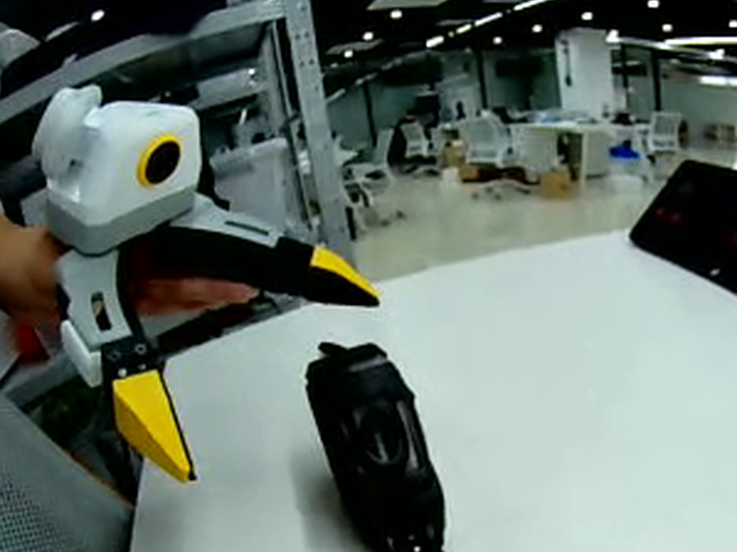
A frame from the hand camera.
**What's nearer the camera in this picture, the surface at x=669, y=72 or the surface at x=45, y=523?**
The surface at x=45, y=523

**How far into the scene is the surface at x=358, y=50, counting from the camera? (Unit: m)**
6.1 m

**Which is more close to camera, the surface at x=400, y=289 or the surface at x=393, y=420?**
The surface at x=393, y=420

**Estimate the camera's range to the surface at x=595, y=50. (Unit: m)**
5.4 m

**How far away does the surface at x=289, y=220 sit from the point where this was shot? (Unit: m)**
1.4 m

**Straight-line distance, the surface at x=358, y=50 to the surface at x=45, y=523? (Unit: m)**
6.5 m

